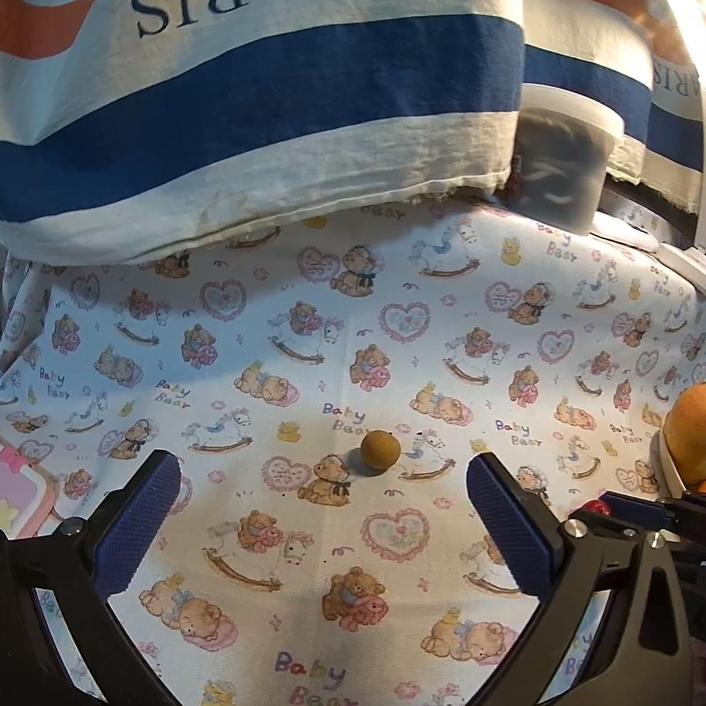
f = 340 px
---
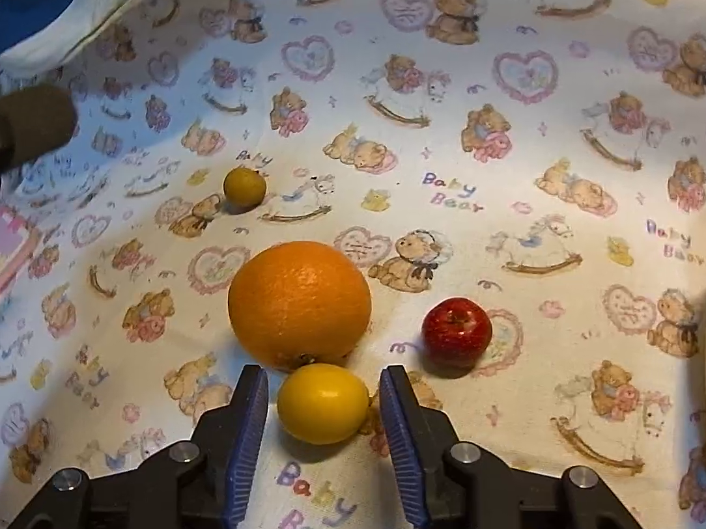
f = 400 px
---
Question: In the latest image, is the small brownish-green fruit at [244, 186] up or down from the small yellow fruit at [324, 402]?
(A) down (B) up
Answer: B

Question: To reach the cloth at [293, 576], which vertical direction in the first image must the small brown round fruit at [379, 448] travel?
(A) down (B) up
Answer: A

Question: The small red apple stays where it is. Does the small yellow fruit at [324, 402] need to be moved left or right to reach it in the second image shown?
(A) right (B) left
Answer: A

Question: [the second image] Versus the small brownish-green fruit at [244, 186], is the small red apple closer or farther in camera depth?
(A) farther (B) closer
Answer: B

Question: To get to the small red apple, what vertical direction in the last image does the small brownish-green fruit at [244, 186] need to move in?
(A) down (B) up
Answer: A

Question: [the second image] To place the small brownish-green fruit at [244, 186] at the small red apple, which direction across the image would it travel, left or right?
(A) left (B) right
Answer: B

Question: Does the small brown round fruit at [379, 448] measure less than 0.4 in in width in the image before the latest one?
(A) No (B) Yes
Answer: A

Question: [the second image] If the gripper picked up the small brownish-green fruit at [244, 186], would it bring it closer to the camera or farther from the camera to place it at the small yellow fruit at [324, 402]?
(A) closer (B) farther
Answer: A

